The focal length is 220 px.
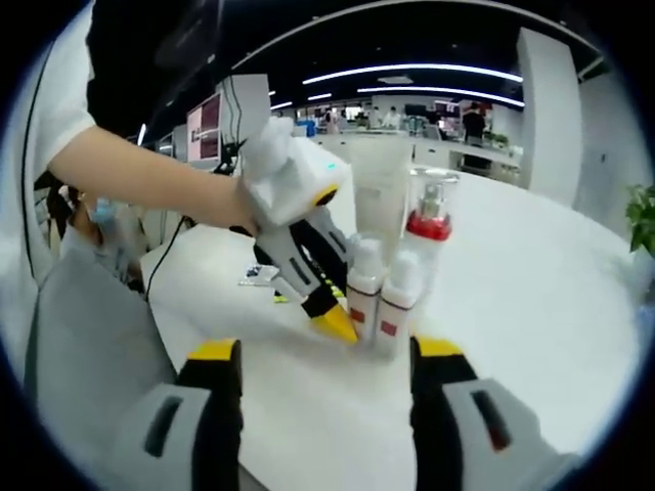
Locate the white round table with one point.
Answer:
(532,308)

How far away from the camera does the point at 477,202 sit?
0.516 m

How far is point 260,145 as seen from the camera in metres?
0.124

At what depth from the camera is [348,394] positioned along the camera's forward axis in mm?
160

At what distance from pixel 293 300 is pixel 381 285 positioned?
0.073 metres

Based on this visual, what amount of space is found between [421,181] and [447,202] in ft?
0.088

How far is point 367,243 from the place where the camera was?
0.504ft

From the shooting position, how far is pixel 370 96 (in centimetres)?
451.5

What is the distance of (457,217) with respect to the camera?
43.8cm

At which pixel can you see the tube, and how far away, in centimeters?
(381, 194), 17.9 centimeters

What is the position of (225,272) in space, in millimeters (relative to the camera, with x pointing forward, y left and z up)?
(337, 171, -48)

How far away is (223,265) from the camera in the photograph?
35.4 cm

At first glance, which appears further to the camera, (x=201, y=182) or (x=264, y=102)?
(x=264, y=102)

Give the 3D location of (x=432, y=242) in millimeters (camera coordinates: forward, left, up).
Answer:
(153, -83, 1)

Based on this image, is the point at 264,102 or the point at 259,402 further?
the point at 264,102

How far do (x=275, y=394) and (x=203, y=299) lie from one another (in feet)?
0.631

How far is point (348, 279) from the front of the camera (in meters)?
0.167

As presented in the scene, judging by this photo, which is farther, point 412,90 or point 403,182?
point 412,90

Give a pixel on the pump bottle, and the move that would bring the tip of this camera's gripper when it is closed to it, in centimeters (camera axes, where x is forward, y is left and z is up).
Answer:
(427, 231), offset (2.6, -6.8, 6.5)

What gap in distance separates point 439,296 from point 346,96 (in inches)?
230.71
